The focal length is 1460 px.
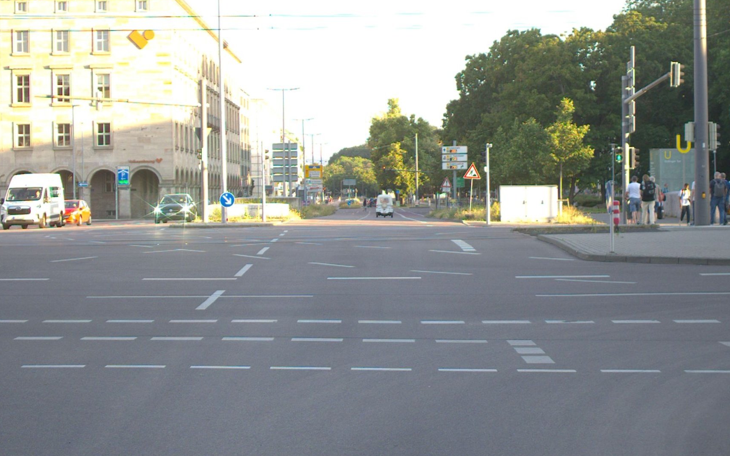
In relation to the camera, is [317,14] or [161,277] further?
[317,14]

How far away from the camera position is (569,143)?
72284mm

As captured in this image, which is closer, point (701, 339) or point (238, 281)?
point (701, 339)

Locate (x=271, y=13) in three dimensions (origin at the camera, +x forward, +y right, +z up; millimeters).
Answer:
(35987, -2317, 5234)

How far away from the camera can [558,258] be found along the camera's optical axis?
88.7ft

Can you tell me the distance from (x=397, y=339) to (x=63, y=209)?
58985mm

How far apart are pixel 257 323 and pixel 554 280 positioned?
7.25 meters

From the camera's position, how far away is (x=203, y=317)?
1692 centimetres

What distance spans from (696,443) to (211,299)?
35.8 ft

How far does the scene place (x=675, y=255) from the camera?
84.6ft

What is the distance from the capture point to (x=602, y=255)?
26444 millimetres

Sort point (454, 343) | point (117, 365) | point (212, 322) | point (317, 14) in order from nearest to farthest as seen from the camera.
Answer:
1. point (117, 365)
2. point (454, 343)
3. point (212, 322)
4. point (317, 14)

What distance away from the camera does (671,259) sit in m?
25.3

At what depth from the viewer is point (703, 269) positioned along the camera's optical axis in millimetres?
23959

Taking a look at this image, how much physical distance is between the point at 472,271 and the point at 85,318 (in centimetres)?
919

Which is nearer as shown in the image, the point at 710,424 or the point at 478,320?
the point at 710,424

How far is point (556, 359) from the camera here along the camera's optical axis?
13196mm

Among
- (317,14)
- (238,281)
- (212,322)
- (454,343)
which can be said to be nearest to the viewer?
(454,343)

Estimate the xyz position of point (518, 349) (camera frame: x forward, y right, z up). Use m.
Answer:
(14.00, 1.47, -1.15)

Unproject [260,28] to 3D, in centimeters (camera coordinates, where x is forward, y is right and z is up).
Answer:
(3860, -275, 522)

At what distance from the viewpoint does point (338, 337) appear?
49.4 feet

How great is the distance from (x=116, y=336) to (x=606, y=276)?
10033 millimetres

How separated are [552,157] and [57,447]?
66.6m
